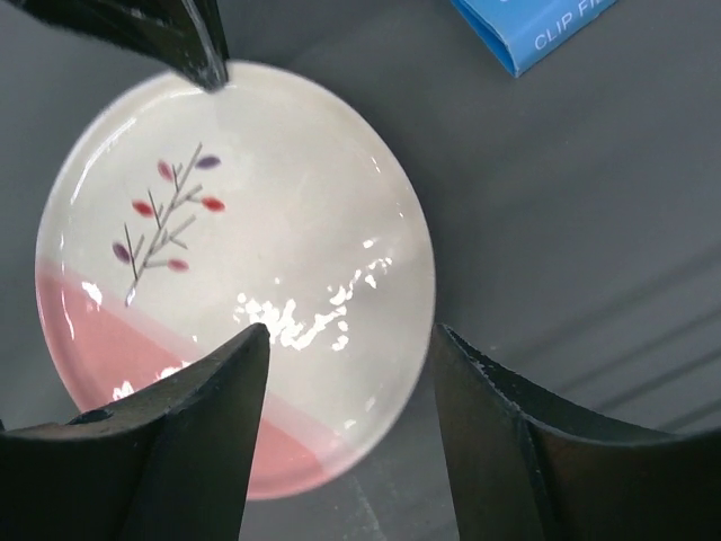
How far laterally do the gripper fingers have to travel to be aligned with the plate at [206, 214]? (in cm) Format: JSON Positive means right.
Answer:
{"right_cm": -7.5}
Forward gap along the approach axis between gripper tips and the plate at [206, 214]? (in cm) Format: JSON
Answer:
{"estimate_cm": 8.9}
